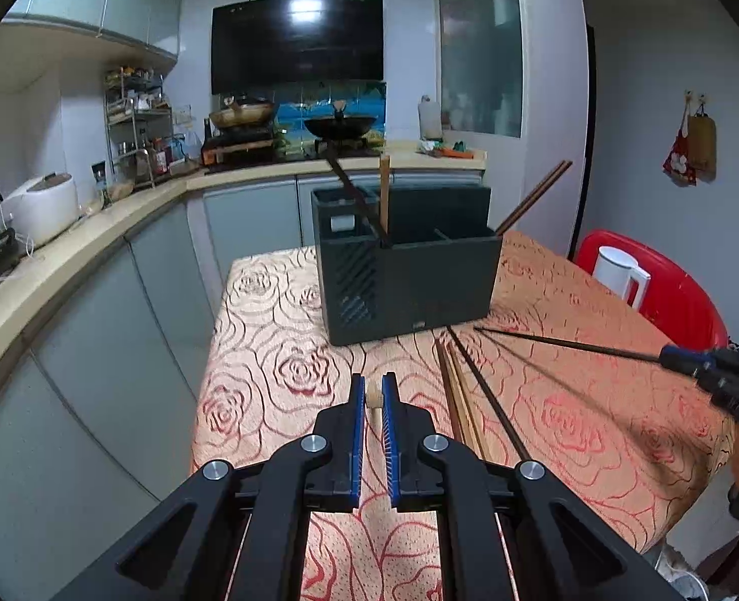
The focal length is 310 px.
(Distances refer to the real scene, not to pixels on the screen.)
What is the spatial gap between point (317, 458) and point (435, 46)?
1905mm

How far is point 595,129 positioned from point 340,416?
8.710 feet

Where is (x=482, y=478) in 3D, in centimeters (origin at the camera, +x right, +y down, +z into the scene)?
(2.8, 4.3, 6.4)

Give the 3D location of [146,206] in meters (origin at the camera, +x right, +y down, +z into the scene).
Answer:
(-0.631, -0.270, 0.686)

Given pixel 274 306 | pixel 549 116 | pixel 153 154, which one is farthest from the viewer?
pixel 153 154

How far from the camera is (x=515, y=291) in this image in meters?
0.45

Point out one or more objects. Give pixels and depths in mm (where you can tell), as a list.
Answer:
- pale stone-like counter (92, 224)
- table (279, 336): 365 mm
- glossy red plastic chair (692, 295)
- pale wooden chopstick (374, 402)
- white kettle (619, 271): 637 mm

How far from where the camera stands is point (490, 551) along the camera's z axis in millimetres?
42

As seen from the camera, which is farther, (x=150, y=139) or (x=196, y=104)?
(x=196, y=104)

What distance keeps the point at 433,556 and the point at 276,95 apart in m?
1.75

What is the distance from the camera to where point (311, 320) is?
1.290 ft

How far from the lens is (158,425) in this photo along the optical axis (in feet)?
2.15

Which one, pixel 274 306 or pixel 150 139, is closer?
pixel 274 306

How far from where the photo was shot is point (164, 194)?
2.607 ft

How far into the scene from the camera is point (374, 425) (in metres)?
0.26

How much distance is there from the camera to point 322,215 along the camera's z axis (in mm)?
270

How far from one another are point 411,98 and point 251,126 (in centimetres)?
87.5

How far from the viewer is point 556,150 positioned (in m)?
0.87
